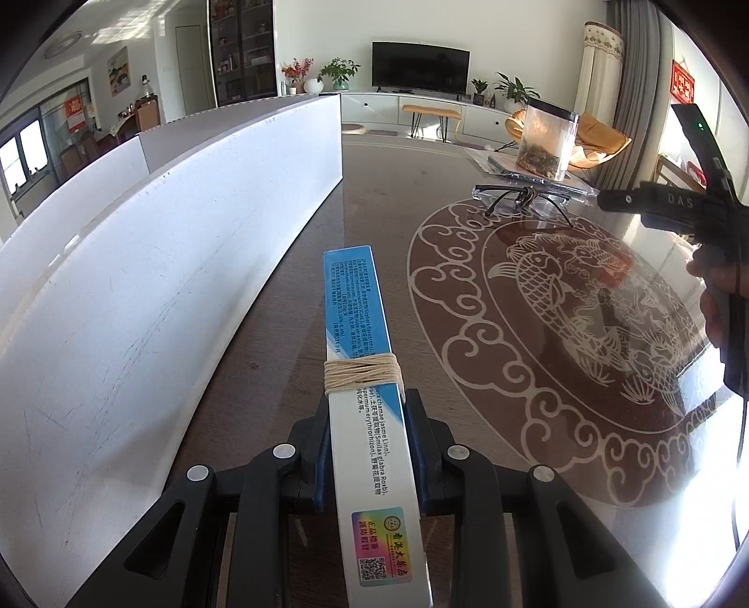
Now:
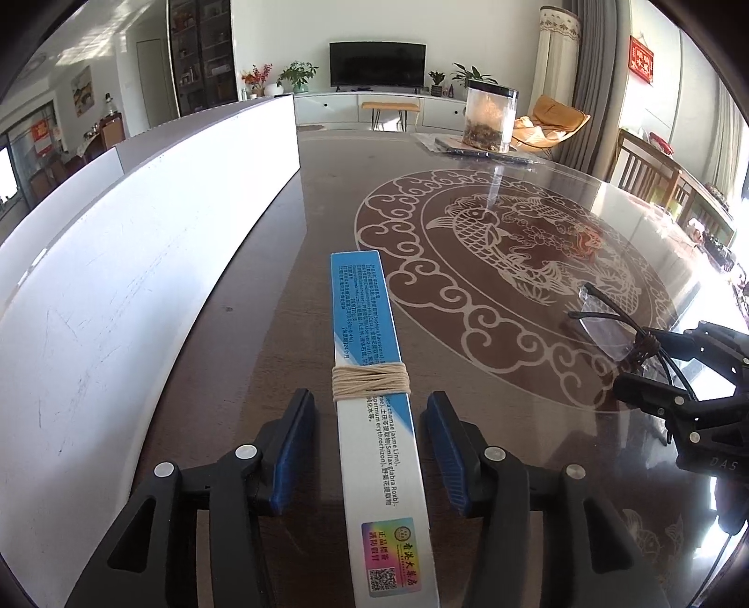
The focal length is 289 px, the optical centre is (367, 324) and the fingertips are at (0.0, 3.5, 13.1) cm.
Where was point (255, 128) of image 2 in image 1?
[298, 131]
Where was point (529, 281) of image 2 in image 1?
[591, 354]
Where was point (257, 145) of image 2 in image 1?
[297, 152]
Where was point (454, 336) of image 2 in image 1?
[514, 428]
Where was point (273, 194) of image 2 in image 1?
[313, 210]
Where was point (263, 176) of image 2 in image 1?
[301, 190]
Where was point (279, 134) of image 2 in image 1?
[324, 139]
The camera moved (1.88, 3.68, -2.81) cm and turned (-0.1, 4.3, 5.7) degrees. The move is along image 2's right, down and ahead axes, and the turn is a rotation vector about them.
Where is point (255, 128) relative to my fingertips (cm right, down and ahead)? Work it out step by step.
Same point in image 1: (298, 131)
Lens distortion: too large to triangulate
Estimated depth ≈ 18.5 cm
Right of the camera ≈ -9.2 cm
Down from the camera ≈ -16.2 cm
Offset = (right, down, depth) - fingertips = (-9.2, -16.2, 18.5) - (0.0, 3.5, 13.1) = (-9.2, -19.7, 5.4) cm
Between the fingers? no
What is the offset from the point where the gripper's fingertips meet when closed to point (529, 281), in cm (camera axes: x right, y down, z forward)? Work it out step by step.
Same point in image 1: (591, 354)
Lens distortion: too large to triangulate
Estimated depth ≈ 18.5 cm
Right of the camera ≈ 11.8 cm
Down from the camera ≈ -3.2 cm
Offset = (right, down, depth) - fingertips = (11.8, -3.2, 18.5) - (0.0, 3.5, 13.1) = (11.8, -6.7, 5.4) cm
Between the fingers? no
